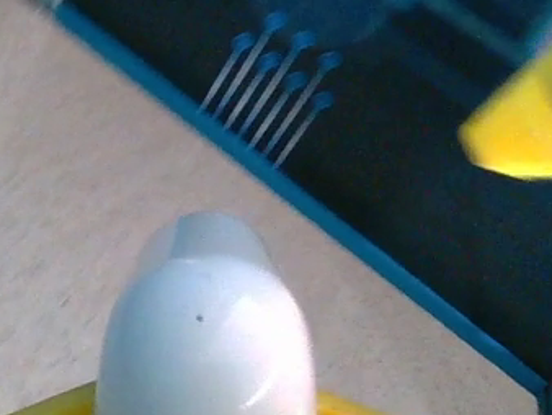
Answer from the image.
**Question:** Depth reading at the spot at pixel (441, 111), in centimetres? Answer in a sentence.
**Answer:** The depth at the spot at pixel (441, 111) is 65 centimeters.

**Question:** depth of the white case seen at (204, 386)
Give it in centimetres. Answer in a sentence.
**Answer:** The depth at the white case seen at (204, 386) is 5 centimeters.

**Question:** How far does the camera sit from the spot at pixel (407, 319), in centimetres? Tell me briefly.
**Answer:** The spot at pixel (407, 319) sits 62 centimeters from the camera.

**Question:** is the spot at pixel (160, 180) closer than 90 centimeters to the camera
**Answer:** yes

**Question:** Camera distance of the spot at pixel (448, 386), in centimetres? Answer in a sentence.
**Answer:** In this image, the depth of the spot at pixel (448, 386) is roughly 57 centimeters.

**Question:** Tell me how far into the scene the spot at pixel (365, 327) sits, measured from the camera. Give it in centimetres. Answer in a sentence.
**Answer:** The spot at pixel (365, 327) appears at a camera distance of 57 centimeters.

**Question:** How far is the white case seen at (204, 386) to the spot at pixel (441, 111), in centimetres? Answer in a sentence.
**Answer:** Measured in 3D, the distance from the white case seen at (204, 386) to the spot at pixel (441, 111) is 63 centimeters.

